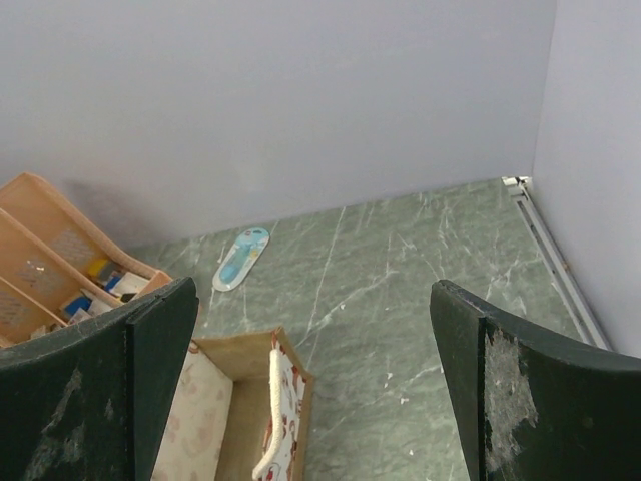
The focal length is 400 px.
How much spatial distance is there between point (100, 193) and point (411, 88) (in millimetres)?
660

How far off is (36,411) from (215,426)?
0.56m

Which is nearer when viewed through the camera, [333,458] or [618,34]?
[618,34]

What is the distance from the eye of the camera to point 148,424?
0.358ft

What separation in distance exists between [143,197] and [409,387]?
2.130 feet

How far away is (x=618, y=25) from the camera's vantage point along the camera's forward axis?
0.44 meters

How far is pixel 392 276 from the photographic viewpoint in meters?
0.70

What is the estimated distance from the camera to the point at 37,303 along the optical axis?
72.2cm

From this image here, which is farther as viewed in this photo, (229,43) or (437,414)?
(229,43)

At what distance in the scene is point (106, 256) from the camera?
876 mm

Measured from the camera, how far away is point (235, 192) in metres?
0.82

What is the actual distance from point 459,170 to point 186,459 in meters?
0.67

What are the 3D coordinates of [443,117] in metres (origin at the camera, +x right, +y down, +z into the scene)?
(0.205, -0.213, 0.698)

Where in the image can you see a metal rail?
(550, 252)

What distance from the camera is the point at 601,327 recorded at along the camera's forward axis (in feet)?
1.89

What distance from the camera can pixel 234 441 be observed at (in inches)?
22.17

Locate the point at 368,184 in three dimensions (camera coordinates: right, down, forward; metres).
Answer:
(0.082, -0.108, 0.811)

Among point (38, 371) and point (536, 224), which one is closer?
point (38, 371)
